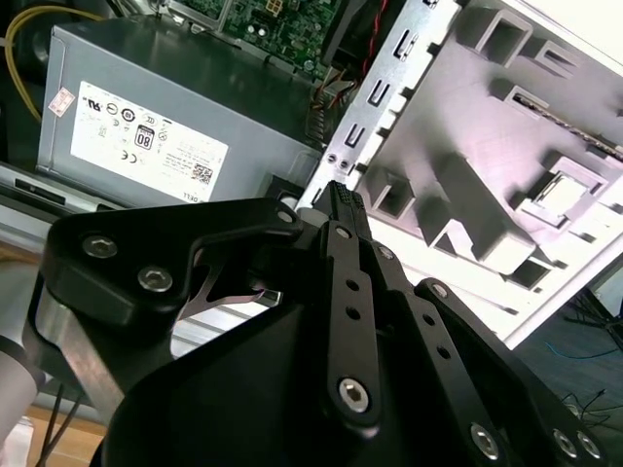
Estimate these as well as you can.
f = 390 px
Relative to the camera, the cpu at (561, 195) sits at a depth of thirty-six centimetres.
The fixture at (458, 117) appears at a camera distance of thirty-four centimetres.
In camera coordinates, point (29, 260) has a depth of forty-four centimetres.
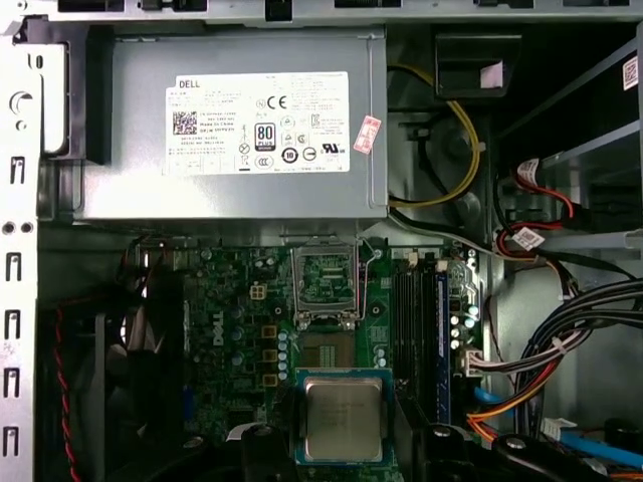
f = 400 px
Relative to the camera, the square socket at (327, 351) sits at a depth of thirty centimetres.
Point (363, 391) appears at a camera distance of fifteen centimetres.
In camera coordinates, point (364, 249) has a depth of thirty-one centimetres.
